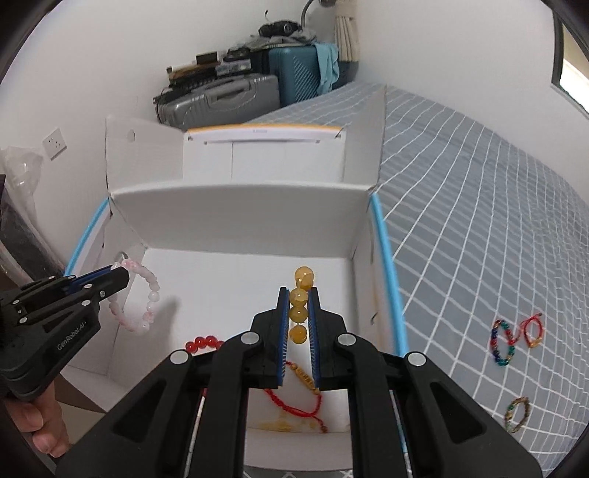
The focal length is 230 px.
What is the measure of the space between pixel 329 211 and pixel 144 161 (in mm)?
306

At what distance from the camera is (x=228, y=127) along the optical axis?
0.407m

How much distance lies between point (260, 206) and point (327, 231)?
8.2cm

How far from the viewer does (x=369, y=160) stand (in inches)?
9.55

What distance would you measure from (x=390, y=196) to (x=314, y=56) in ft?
2.551

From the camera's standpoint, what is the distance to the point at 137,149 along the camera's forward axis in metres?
0.268

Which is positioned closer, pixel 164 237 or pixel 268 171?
pixel 164 237

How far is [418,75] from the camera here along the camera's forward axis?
2.442 ft

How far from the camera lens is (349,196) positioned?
218 mm

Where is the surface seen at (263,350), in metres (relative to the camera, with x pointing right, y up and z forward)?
(-0.013, -0.038, 0.071)

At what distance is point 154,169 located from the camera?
1.056ft

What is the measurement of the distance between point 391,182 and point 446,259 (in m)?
0.210

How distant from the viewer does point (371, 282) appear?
19.7cm

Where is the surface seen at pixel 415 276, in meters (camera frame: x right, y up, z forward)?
(0.159, -0.051, 0.282)

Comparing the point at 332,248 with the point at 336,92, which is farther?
the point at 336,92

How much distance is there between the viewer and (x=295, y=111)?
0.729 metres

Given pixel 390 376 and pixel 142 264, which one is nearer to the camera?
pixel 390 376
